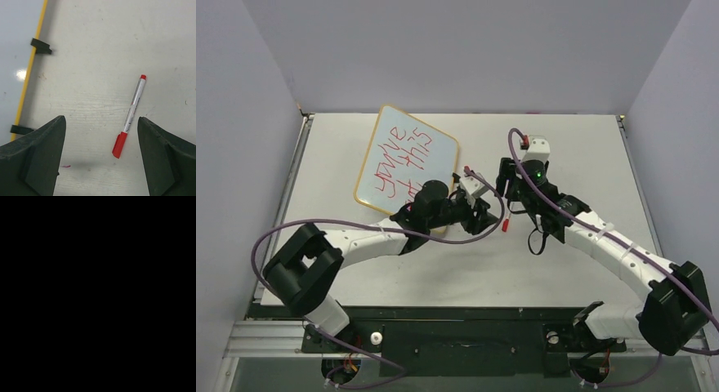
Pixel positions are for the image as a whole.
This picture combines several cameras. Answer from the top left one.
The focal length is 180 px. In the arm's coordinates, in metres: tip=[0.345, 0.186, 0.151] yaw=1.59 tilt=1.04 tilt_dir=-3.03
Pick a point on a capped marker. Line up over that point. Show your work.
Capped marker: pixel (130, 116)
Going straight down, the gripper lands at: (116, 122)
Gap right in the picture ≈ 0.024 m
Gap up in the picture ≈ 0.010 m
Picture right, in the arm's axes = (cos(yaw), sin(yaw)) = (cos(1.59), sin(1.59)) = (-0.019, 1.000)
Picture up, in the arm's axes = (-sin(yaw), cos(yaw)) = (-1.000, -0.019)
Move = gap right * picture right + gap up * picture up = 0.024 * (-0.019, 1.000) + 0.010 * (-1.000, -0.019) = (-0.010, 0.024) m
Goal = tip + move = (0.345, 0.186) + (-0.010, 0.024) = (0.335, 0.210) m
Length of the move = sqrt((-0.010)^2 + 0.024^2) = 0.026 m
Lined up before moving (within 0.02 m)? 0.026 >= 0.02, so no
